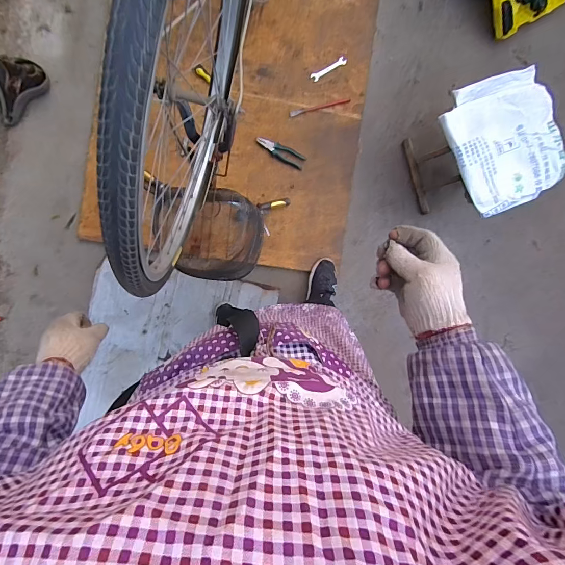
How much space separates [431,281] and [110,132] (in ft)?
1.193

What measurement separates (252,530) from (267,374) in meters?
0.138

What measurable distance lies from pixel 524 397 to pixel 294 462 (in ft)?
1.028

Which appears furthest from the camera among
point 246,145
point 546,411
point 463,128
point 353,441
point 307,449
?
point 546,411

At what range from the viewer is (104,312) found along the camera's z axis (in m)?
1.227

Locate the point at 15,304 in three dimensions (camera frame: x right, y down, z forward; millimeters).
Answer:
(-935, 76, 1123)

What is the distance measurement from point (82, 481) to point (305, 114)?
1314 mm

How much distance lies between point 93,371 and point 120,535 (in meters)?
1.242

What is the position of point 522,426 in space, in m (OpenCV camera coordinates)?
(0.224, 0.134, 0.357)

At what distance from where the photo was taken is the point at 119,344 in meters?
1.203

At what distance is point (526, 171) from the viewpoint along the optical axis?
1124 mm

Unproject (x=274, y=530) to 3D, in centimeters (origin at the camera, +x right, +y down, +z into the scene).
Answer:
(-0.4, 10.0, 14.4)

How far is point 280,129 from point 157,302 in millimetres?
772

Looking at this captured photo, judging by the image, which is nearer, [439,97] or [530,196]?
[530,196]

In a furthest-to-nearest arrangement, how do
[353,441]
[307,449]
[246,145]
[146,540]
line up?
1. [246,145]
2. [353,441]
3. [307,449]
4. [146,540]

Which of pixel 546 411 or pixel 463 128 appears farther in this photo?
pixel 546 411

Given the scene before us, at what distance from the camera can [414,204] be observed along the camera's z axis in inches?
53.90

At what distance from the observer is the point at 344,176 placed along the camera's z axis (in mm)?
1302

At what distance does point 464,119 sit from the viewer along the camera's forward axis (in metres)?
1.070

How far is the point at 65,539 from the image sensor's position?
0.431 feet

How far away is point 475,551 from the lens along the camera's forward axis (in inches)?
6.27

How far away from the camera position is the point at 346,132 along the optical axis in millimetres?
1285

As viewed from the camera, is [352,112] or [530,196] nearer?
[530,196]
